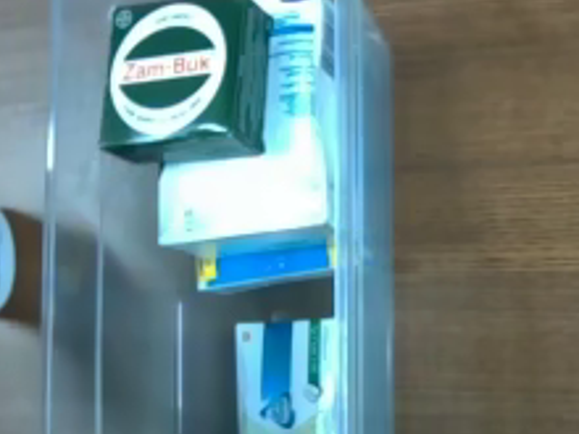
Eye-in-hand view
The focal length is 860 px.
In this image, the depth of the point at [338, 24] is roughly 13.8 inches.
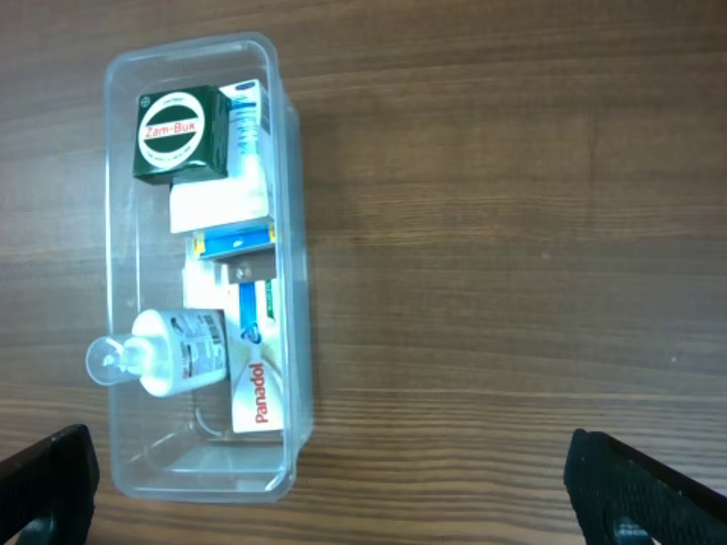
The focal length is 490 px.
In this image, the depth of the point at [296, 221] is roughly 16.0 inches.
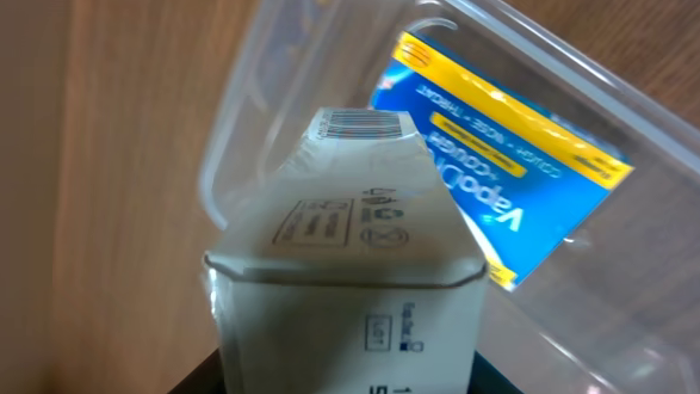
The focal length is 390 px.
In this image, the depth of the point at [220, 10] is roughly 10.2 inches.
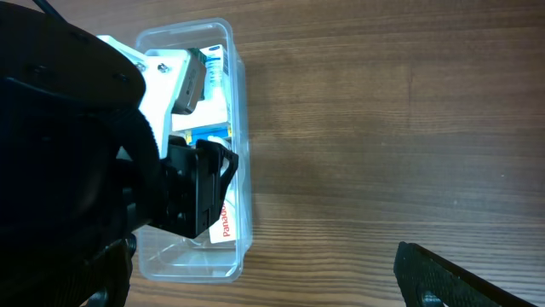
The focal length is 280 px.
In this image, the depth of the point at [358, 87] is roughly 15.8 inches.
